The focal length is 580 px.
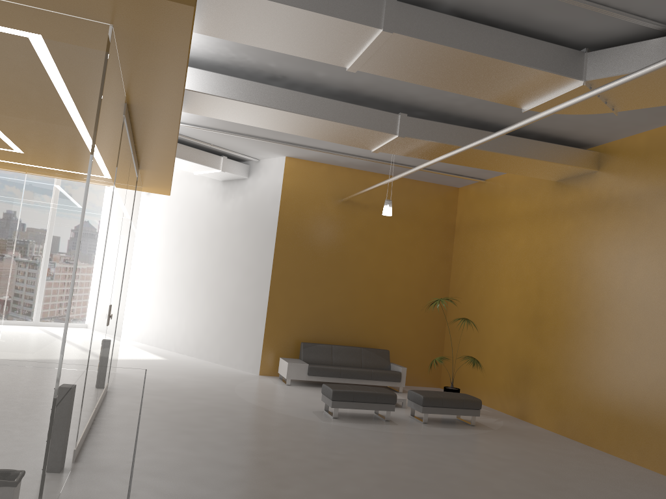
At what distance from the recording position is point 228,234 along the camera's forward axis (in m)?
12.9

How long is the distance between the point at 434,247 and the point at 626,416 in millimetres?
5814

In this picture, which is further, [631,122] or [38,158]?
[631,122]

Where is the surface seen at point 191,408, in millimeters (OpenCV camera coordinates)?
(-1922, 2160, 7836)

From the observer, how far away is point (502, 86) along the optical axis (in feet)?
19.9

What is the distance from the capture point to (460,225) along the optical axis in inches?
503

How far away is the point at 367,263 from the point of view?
12.3 metres

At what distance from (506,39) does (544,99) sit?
1103 mm

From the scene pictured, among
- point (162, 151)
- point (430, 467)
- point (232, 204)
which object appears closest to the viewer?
point (430, 467)

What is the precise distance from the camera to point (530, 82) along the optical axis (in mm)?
5880

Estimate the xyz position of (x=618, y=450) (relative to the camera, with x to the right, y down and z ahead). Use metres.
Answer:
(3.85, 2.71, 7.78)

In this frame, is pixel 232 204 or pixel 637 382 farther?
pixel 232 204

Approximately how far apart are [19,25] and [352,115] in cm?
474

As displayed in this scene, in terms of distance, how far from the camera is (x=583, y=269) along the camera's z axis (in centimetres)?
889

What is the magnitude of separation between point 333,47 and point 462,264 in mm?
7793

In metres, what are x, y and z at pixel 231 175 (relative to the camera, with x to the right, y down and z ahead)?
(-2.20, -1.62, 12.54)

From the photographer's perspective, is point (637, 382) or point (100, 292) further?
point (637, 382)

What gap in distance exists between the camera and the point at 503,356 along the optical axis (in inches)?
417

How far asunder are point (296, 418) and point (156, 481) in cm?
329

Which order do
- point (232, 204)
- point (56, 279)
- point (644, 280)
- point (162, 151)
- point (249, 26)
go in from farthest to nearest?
point (232, 204), point (644, 280), point (162, 151), point (249, 26), point (56, 279)

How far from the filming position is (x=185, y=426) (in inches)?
268

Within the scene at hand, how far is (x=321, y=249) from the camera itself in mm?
12068

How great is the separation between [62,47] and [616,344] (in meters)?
7.66
